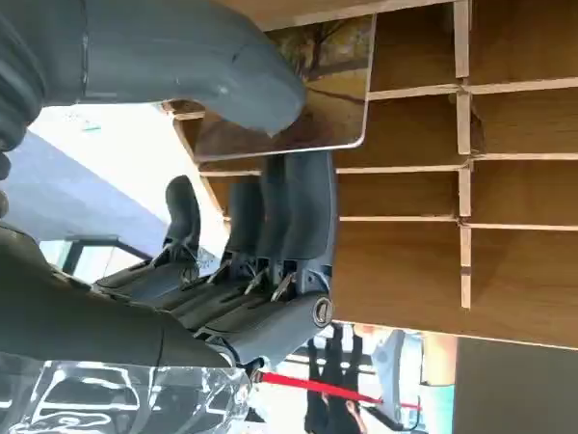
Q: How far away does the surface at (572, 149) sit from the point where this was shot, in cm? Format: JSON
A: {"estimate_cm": 12.2}
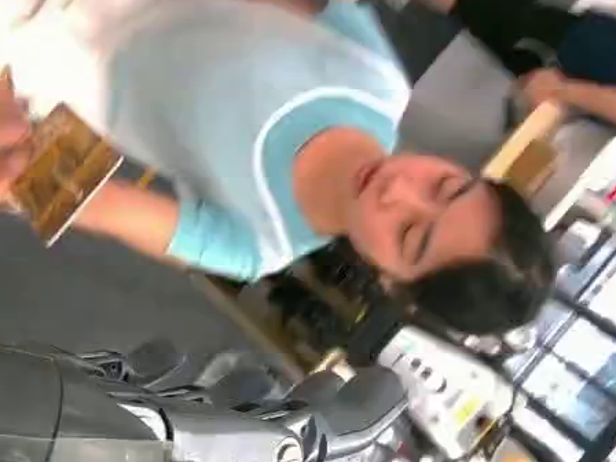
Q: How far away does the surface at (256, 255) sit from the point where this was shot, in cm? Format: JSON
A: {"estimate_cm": 82.1}
